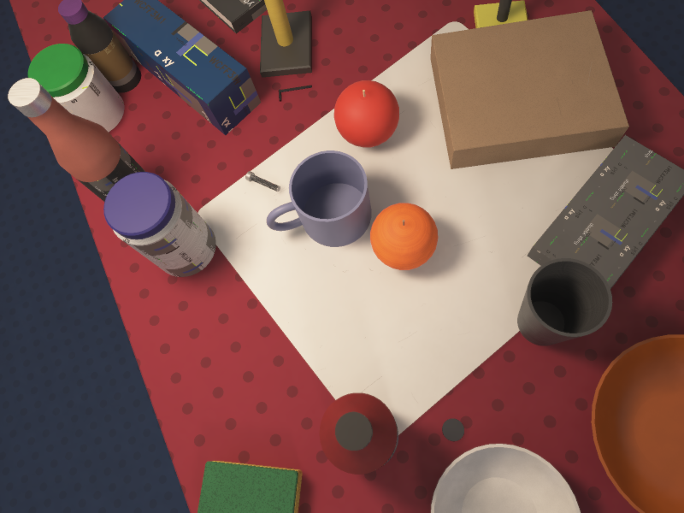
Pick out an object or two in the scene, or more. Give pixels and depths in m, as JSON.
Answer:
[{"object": "box", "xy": [526, 91], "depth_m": 0.636}]

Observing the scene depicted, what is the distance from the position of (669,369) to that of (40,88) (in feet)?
2.169

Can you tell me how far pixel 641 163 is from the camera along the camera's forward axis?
1.984 ft

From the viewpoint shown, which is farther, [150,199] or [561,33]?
[561,33]

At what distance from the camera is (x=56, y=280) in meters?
1.513

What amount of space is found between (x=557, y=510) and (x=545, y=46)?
516mm

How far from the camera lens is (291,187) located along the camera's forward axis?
0.595 metres

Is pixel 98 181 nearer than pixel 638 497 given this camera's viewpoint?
No

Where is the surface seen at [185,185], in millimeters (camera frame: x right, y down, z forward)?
(-202, -91, 701)

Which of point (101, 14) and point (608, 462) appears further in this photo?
point (101, 14)

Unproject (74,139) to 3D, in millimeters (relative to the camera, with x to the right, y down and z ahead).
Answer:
(-264, -115, 535)

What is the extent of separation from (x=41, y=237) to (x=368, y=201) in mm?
1312

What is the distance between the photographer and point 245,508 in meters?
0.536

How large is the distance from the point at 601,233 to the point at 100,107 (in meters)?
0.626

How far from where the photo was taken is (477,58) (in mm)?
659

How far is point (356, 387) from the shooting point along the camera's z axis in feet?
1.933

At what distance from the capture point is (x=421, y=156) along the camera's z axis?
674 millimetres

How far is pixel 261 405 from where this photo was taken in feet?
1.956
